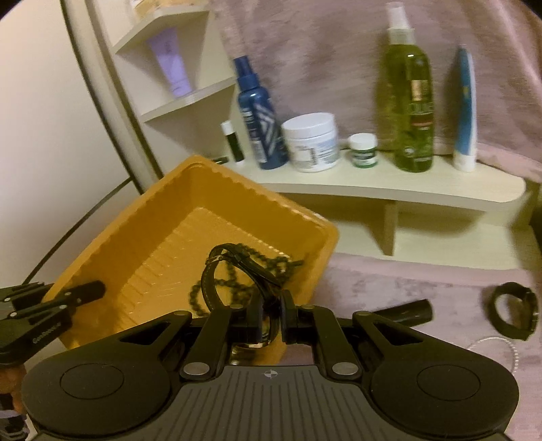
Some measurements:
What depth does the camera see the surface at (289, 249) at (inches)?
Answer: 12.6 inches.
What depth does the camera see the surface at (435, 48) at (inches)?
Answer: 6.5 inches.
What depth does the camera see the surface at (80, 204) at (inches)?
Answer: 17.3 inches.
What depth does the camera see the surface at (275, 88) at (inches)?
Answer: 11.4 inches.
